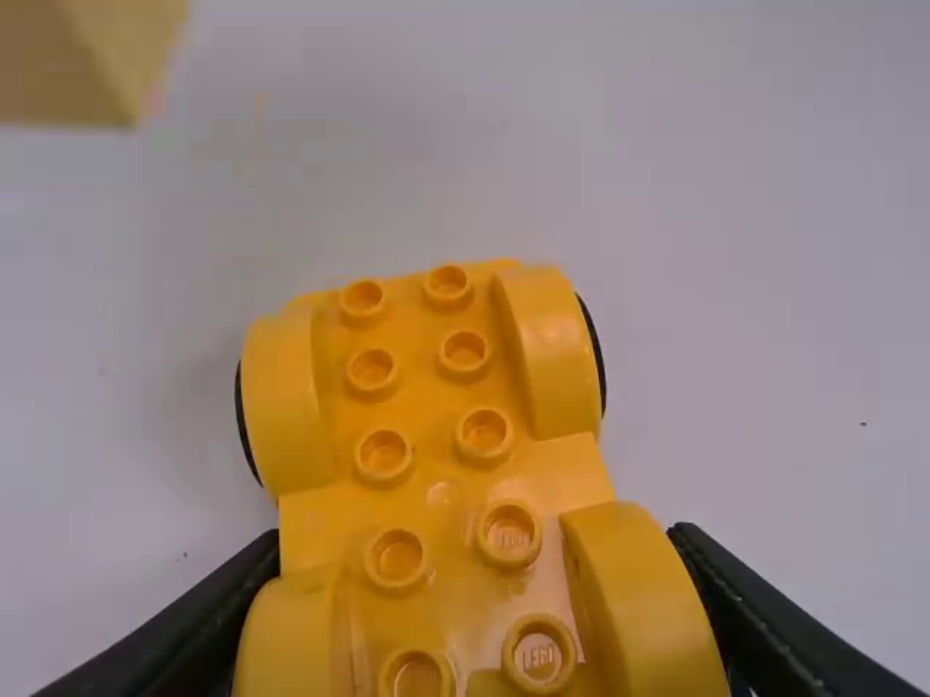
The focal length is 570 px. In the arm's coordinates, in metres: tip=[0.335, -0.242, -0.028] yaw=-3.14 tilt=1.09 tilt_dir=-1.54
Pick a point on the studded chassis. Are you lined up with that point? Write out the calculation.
Studded chassis: pixel (427, 458)
Where the gripper would land if lowered vertically: (480, 559)
Offset right in the image ≈ -0.007 m
Offset up in the image ≈ 0.010 m
Image right, in the arm's axes = (cos(yaw), sin(yaw)) = (cos(-3.14), sin(-3.14)) = (-1.000, -0.002)
Image up, in the arm's axes = (-sin(yaw), cos(yaw)) = (0.002, -1.000)
Move = offset right × image right + offset up × image up = -0.007 × (-1.000, -0.002) + 0.010 × (0.002, -1.000) = (0.007, -0.010) m
Goal = tip + move = (0.335, -0.242) + (0.007, -0.010) = (0.342, -0.252) m
Length of the move = √(0.007² + (-0.010)²) = 0.012 m
Lined up (within 0.02 m)? 0.012 < 0.02, so yes
